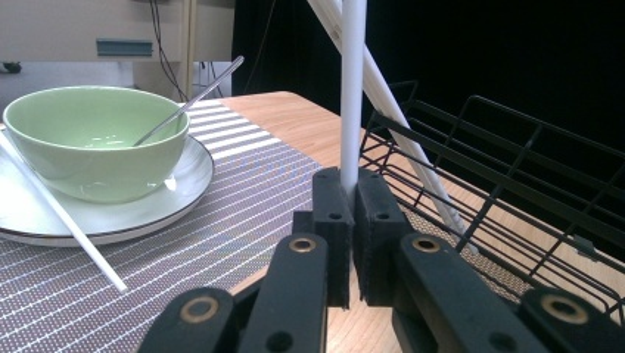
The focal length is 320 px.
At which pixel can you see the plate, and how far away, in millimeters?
(187, 180), 304 millimeters

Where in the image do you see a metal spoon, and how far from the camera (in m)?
[189, 105], 0.288 m

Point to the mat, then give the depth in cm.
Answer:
[242, 212], 30.1 cm

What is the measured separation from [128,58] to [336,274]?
5.080ft

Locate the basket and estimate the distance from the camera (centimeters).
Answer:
(516, 191), 19.3 centimeters

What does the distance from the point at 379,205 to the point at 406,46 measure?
95.3 cm

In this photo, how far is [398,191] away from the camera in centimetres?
40.3

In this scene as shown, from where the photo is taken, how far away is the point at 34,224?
22.4 cm

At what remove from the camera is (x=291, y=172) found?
1.252 feet

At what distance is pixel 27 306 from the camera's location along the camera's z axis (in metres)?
0.19

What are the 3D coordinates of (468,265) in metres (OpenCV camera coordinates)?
(0.032, 0.018, 0.065)

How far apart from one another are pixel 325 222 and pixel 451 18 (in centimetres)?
91.2

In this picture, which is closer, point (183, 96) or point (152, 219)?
point (152, 219)

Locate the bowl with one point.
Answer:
(95, 144)

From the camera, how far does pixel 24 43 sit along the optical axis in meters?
1.07

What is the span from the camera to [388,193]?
0.301 ft

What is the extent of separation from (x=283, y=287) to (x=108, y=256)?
22.1cm

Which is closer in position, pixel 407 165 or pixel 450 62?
pixel 407 165

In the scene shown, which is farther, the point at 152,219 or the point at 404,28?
the point at 404,28

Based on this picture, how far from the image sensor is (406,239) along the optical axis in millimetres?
75

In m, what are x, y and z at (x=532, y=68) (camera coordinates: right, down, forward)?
(0.508, -0.251, 0.732)

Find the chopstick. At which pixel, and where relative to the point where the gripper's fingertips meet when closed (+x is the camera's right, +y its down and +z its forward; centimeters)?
[353, 88], offset (0.2, -3.3, -2.1)

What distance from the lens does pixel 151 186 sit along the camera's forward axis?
0.845 ft
